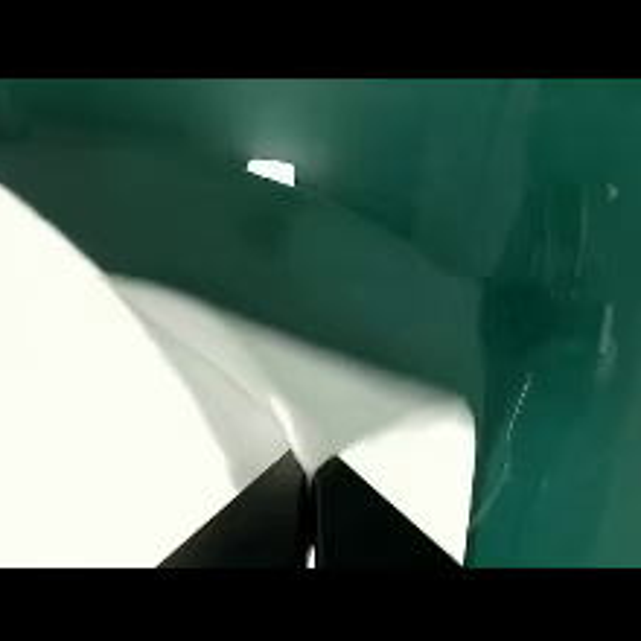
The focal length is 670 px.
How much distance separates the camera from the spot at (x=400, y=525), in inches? 4.6 in
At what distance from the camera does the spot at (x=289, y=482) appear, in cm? 13.9 cm
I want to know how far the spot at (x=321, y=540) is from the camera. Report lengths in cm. 11.6 cm
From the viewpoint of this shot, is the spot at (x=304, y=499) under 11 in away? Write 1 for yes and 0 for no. 1
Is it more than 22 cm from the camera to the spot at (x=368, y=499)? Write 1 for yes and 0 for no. 0
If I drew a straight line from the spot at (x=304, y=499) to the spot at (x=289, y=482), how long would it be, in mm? 5 mm
